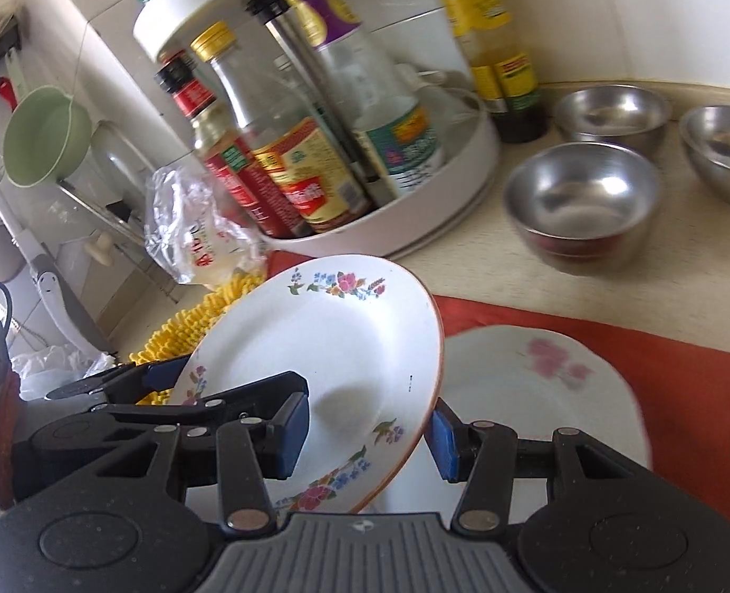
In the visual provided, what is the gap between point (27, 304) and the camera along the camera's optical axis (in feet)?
1.769

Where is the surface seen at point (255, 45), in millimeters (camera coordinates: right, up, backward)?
(-142, 331, -428)

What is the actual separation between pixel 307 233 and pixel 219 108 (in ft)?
0.509

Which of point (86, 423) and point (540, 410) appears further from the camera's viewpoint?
point (540, 410)

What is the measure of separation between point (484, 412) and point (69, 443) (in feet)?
0.663

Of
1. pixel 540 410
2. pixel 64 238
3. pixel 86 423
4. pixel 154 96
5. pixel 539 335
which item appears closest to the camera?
pixel 86 423

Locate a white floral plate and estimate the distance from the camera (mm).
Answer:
[328, 347], 182 mm

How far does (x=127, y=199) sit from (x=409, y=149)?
18.64 inches

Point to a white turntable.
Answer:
(466,199)

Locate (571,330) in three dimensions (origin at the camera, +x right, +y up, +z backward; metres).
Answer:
(0.132, -0.020, -0.226)

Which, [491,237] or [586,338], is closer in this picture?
[586,338]

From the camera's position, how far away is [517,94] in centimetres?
35.6

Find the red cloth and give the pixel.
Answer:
[703, 394]

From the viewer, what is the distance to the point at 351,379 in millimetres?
161

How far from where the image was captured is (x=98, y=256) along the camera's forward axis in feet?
1.723

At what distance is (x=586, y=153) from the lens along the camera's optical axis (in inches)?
9.82

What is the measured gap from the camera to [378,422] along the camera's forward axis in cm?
13.4

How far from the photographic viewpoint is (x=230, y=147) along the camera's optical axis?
322 millimetres

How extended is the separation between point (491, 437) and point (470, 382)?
13.7 cm

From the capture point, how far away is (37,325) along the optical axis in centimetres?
56.5
